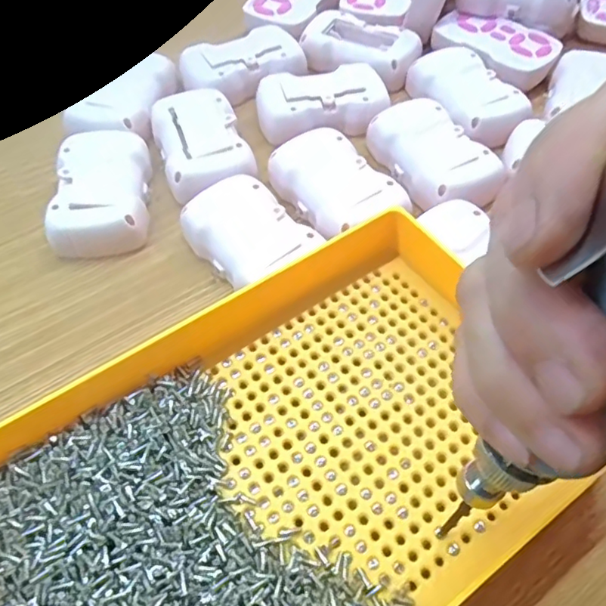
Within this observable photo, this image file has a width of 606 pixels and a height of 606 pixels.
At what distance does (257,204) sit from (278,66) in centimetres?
14.4

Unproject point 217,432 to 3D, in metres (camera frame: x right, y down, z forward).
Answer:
(-0.036, 0.055, 0.232)

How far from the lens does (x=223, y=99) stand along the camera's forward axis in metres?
0.364

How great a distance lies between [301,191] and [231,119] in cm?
7.5

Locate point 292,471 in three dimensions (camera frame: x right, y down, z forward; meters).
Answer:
(-0.004, 0.069, 0.225)

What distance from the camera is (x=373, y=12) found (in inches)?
16.92

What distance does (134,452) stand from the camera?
0.221m

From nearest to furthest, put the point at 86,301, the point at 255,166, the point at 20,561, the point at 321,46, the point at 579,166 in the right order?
the point at 579,166
the point at 20,561
the point at 86,301
the point at 255,166
the point at 321,46

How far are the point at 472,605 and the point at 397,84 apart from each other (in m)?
0.331

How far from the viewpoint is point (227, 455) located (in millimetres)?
228

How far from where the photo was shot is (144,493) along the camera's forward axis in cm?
21.1

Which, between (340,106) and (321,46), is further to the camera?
(321,46)

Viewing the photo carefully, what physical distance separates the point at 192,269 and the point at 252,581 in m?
0.166

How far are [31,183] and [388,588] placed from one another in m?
0.306

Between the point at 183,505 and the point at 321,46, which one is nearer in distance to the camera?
the point at 183,505

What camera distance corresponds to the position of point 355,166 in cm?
32.2

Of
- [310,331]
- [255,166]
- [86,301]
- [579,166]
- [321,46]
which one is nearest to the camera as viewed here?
[579,166]

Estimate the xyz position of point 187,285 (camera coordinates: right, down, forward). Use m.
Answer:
(-0.063, -0.009, 0.298)

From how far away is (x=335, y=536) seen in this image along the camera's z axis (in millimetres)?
210

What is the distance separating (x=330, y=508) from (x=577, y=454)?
123mm

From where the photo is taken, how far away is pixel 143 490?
0.211m

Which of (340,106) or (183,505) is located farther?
(340,106)

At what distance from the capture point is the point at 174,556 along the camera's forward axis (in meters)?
0.199
